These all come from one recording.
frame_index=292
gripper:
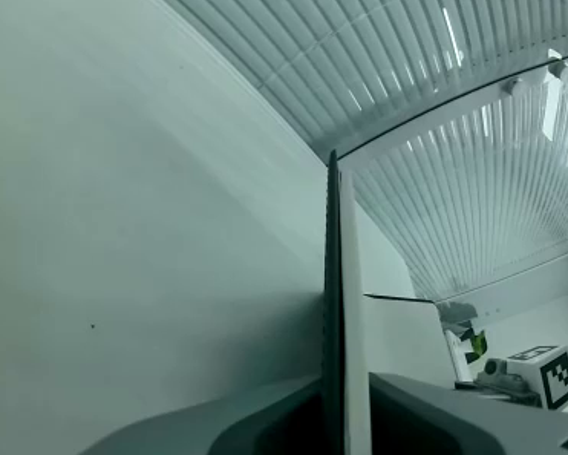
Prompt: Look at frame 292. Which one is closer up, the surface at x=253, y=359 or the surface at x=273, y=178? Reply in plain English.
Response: It looks like the surface at x=253, y=359 is nearer.

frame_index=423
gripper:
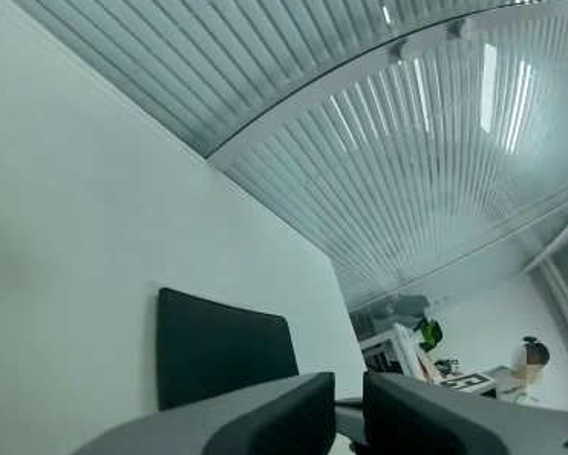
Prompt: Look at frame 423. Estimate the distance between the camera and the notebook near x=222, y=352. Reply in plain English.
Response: It's about 21.6 cm away.

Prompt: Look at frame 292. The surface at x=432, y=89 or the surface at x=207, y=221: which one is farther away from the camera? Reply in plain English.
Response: The surface at x=432, y=89 sits farther back.

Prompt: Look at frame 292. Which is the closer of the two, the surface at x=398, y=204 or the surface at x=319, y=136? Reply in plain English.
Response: Pretty sure it's the surface at x=319, y=136.

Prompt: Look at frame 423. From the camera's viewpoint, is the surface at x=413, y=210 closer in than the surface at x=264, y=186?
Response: no

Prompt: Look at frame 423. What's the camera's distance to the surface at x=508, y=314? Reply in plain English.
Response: I'd estimate 218.9 cm.

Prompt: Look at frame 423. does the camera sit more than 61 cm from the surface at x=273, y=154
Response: no

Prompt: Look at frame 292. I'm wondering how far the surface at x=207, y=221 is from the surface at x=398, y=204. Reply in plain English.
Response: They're about 44.9 cm apart.

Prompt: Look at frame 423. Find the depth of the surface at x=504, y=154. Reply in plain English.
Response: Estimated at 46.7 cm.

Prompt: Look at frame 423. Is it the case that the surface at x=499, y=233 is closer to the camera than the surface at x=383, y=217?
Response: no

